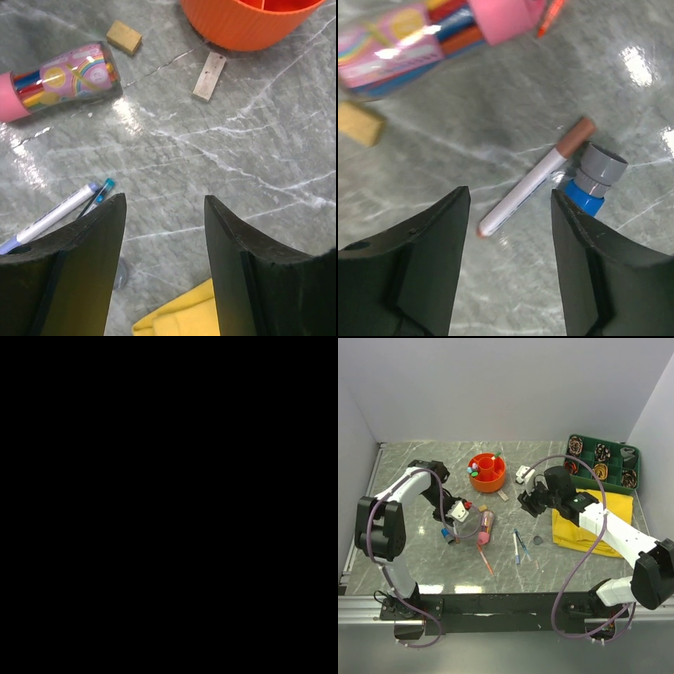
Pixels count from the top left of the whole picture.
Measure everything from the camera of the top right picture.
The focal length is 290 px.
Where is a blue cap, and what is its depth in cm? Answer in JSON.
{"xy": [593, 177], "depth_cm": 18.9}
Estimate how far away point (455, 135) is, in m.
0.22
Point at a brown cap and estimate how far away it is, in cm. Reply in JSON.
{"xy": [576, 136], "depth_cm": 20.0}
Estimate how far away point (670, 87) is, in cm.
19.5
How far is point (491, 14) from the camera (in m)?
0.16
